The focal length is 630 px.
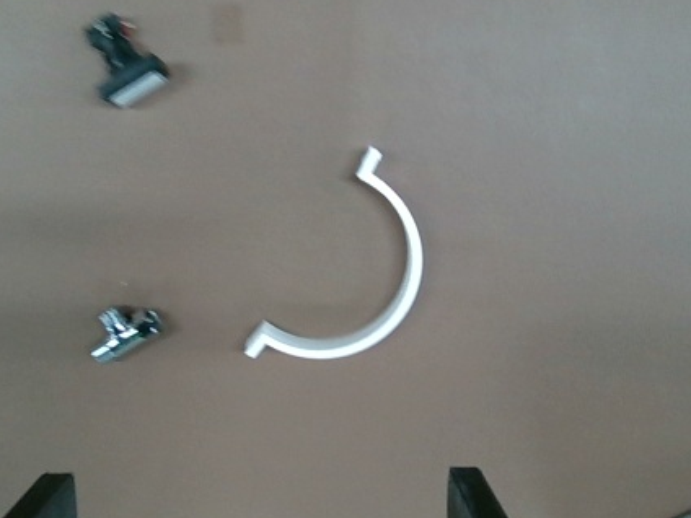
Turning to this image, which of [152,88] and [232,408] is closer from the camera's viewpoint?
[152,88]

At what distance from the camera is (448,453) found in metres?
0.564

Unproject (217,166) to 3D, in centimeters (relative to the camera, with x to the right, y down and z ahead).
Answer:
(-10.2, -7.3, 49.5)

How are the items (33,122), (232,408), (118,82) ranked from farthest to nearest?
(232,408) → (33,122) → (118,82)

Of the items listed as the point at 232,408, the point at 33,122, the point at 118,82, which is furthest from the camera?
the point at 232,408

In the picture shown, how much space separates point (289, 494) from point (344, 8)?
1.349 ft

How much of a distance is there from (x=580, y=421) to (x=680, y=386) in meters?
0.090

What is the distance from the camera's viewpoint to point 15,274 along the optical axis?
1.640 ft

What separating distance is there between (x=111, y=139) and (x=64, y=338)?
17.1cm

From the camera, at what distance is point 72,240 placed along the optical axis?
1.633 ft

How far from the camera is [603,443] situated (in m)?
0.573

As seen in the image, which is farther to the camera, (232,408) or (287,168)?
(232,408)

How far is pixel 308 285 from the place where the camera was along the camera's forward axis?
0.521m

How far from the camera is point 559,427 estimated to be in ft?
1.860

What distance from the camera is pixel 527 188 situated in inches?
20.43

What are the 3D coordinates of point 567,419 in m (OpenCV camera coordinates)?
(0.193, 0.140, 0.566)

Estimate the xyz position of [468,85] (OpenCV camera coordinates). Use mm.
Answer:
(95, -136, 498)

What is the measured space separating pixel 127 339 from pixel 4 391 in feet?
0.415

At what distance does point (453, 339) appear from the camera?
54.2cm

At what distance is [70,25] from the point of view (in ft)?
1.521

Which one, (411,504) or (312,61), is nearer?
(312,61)

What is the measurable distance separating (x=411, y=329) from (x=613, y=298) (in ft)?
0.564

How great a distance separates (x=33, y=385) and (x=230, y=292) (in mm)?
188
